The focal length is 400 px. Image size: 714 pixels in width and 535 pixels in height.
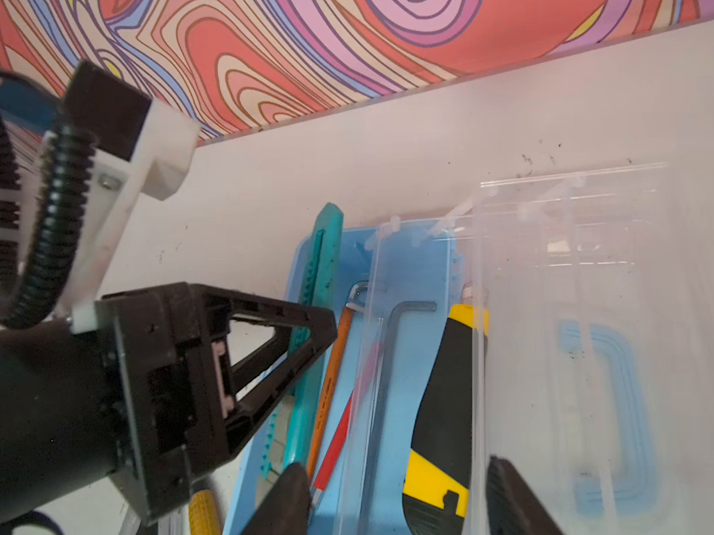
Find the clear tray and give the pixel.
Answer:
(399,260)

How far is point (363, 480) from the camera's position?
33.5 centimetres

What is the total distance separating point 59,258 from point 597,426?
1.110 ft

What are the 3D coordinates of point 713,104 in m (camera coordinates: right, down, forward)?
(0.375, -0.161, 0.378)

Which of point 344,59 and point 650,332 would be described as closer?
point 650,332

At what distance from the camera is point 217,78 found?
63.2cm

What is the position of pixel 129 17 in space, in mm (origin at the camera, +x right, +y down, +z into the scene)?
(-314, -329, 575)

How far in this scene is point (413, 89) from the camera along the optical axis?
586 millimetres

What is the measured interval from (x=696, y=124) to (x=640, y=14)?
0.19 metres

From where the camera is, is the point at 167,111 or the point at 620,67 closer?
the point at 167,111

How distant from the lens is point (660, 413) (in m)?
0.28

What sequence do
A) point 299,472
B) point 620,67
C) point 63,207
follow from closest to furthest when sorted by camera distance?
1. point 299,472
2. point 63,207
3. point 620,67

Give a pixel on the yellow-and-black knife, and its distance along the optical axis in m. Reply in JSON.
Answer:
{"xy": [444, 424], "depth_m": 0.245}

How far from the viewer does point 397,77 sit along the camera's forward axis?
0.58 meters

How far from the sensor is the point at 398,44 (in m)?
0.55

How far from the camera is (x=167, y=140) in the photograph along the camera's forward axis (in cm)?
16.5

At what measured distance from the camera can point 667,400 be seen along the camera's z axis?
0.916 ft

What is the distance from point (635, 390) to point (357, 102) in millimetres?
516

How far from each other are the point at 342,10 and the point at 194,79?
26.5 centimetres
